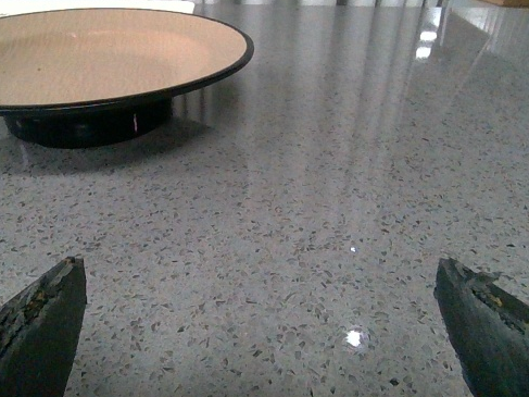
How far in the gripper's pointing direction does the tan plate seen at (65, 60) lie beyond the fingertips?
25.3 cm
How big is the sideways gap from the hand to the tan plate seen at (65, 60), and which way?
Left by 12.4 cm
